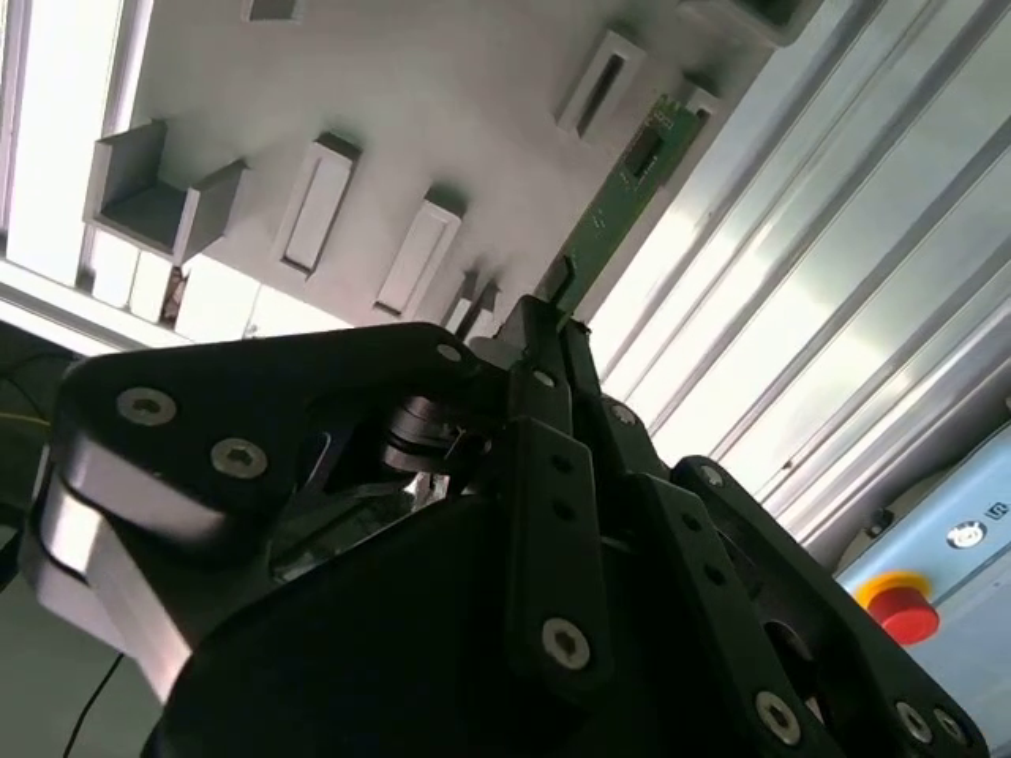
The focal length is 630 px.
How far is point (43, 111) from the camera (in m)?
0.254
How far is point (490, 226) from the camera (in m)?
0.264
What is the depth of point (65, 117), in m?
0.255
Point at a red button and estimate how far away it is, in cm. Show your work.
Pixel: (901, 608)
Edges: (884, 592), (928, 637)
Size in pixels = √((928 - 884)² + (637 - 592)²) = 63 px
True size ≈ 2.9 cm
Depth = focal length × true size / size in pixels = 630 × 2.9 / 63 = 29.0 cm
